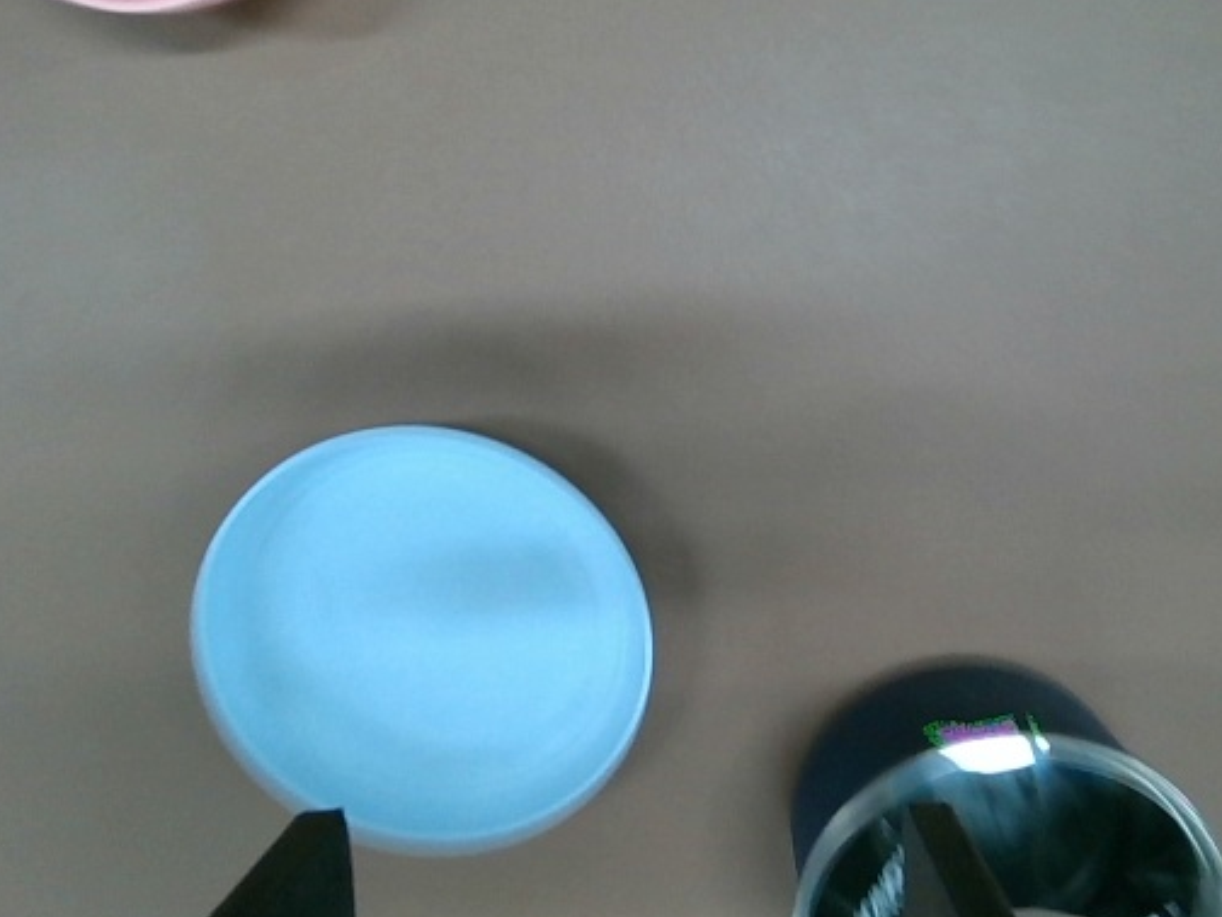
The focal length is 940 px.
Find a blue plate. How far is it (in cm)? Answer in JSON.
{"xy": [423, 624], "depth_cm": 43.4}
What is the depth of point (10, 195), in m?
0.40
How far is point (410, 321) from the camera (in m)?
0.41
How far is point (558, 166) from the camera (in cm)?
39.0
